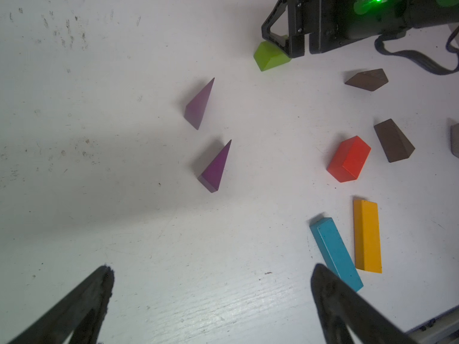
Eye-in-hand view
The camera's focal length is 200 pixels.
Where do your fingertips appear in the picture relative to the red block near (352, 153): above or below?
below
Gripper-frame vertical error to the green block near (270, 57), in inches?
up 3 inches
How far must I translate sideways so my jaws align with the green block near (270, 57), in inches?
right 3 inches
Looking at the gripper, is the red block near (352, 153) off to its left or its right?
right
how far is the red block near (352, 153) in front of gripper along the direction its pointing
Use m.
0.20 metres
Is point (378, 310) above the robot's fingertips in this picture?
no
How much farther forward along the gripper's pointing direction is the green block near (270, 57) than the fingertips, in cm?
27 centimetres
